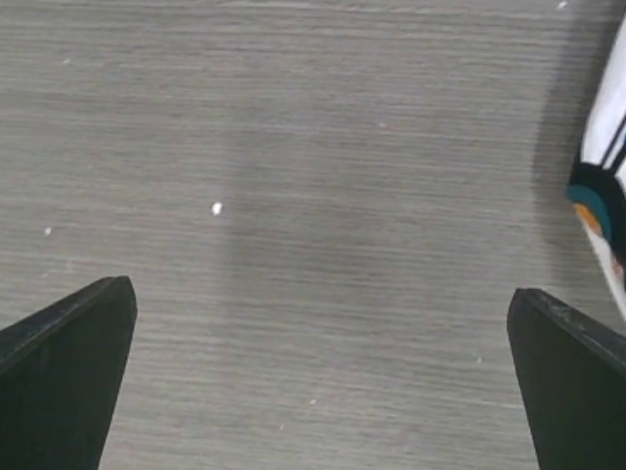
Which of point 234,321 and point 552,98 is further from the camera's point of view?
point 234,321

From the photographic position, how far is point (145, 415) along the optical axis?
1.004ft

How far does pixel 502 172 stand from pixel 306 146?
8.6 cm

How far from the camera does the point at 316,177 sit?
290 millimetres

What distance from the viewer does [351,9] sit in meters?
0.284

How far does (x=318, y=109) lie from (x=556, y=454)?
19.8 centimetres

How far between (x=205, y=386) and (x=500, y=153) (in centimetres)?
16.8

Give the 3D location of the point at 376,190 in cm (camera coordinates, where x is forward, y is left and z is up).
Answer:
(28.8, -2.8, 2.0)

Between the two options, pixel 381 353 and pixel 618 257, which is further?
pixel 381 353

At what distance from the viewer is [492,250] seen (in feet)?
0.931

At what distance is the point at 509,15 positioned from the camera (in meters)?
0.277

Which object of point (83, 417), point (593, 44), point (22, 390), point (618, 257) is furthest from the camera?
point (593, 44)

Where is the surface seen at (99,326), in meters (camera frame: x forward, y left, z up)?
(0.132, 0.042, -0.018)

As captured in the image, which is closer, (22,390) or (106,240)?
(22,390)

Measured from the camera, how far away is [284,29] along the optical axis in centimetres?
28.7

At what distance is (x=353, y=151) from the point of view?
0.288 metres

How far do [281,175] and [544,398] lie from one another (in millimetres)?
185

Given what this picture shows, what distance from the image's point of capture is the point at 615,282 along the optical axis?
9.89 inches

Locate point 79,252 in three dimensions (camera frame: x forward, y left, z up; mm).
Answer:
(304, 107, -8)

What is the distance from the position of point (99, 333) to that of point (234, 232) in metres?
0.165

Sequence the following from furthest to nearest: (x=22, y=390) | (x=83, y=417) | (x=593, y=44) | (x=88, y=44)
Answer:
(x=88, y=44) > (x=593, y=44) > (x=83, y=417) > (x=22, y=390)

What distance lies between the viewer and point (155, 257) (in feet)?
0.986
